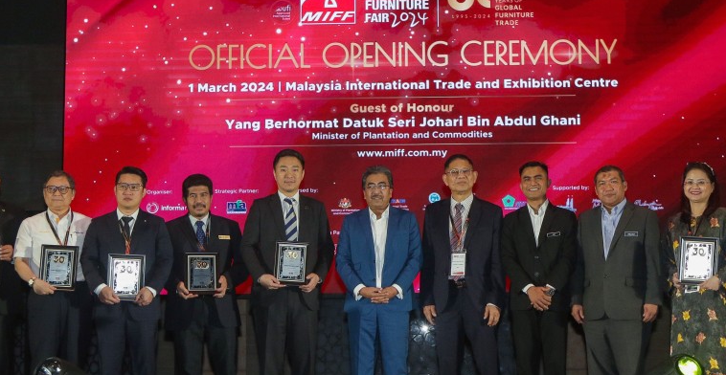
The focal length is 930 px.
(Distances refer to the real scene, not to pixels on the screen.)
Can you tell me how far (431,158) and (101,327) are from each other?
2518 millimetres

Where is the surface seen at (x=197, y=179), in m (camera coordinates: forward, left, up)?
(5.43, 0.97, 0.05)

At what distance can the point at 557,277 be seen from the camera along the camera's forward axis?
17.2 ft

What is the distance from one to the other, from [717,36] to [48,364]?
16.1 ft

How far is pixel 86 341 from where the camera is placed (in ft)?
17.6

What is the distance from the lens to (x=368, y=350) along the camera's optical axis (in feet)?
17.6

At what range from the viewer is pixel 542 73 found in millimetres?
6563

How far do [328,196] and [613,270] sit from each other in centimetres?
204

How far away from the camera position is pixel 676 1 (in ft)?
21.5

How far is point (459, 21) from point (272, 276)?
2.47m

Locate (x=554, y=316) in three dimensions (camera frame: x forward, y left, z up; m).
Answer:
(5.27, -1.07, -0.72)

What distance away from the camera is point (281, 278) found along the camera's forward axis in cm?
517

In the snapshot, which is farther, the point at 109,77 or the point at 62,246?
the point at 109,77

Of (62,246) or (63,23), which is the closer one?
(62,246)

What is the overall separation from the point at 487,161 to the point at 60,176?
9.27ft

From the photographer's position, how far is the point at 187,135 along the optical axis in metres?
6.52

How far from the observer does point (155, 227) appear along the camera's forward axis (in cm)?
537

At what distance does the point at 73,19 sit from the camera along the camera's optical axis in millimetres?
6616

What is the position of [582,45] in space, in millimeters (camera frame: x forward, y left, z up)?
(6569, -1518, 982)

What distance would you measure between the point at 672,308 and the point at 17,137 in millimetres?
4562

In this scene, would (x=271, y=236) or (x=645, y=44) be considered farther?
(x=645, y=44)
